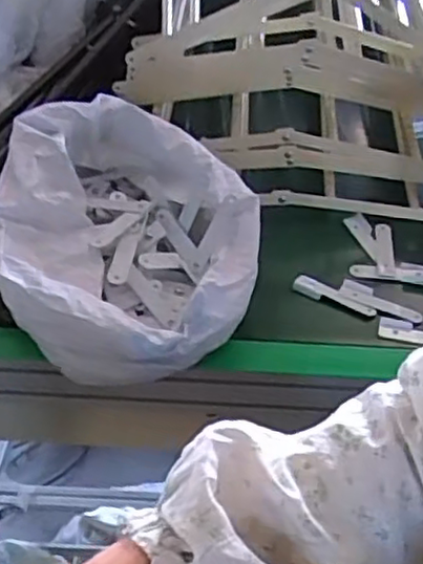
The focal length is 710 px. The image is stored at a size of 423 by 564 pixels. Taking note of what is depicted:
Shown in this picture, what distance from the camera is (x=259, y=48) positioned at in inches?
35.25

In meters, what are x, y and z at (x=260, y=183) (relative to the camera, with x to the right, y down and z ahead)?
(0.067, -0.131, 0.955)

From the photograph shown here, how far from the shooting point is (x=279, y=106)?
986 millimetres

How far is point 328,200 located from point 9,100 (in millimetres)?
458

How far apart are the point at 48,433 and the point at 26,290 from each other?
0.274 m

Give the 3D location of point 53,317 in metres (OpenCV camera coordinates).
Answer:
(-0.149, 0.034, 0.678)

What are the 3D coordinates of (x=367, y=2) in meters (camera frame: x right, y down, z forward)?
(0.182, -0.324, 0.830)

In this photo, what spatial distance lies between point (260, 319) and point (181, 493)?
0.460 metres

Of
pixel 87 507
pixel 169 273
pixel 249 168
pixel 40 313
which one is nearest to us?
pixel 40 313

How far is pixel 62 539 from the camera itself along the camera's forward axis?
135.4cm

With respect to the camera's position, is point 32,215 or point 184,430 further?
point 184,430

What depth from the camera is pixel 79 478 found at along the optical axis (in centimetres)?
155.6

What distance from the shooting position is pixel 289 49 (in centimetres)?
86.2

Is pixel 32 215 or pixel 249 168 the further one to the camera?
pixel 249 168

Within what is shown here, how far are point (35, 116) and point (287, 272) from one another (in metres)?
0.479

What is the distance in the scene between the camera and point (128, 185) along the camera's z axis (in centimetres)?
84.7

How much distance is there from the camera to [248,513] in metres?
0.342

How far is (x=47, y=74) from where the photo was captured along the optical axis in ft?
3.500

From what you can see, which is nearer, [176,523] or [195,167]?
[176,523]

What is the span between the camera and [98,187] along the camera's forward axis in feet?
2.760

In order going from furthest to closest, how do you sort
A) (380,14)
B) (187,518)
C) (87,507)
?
1. (87,507)
2. (380,14)
3. (187,518)

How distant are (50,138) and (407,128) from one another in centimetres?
50.1

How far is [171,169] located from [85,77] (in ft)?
0.681
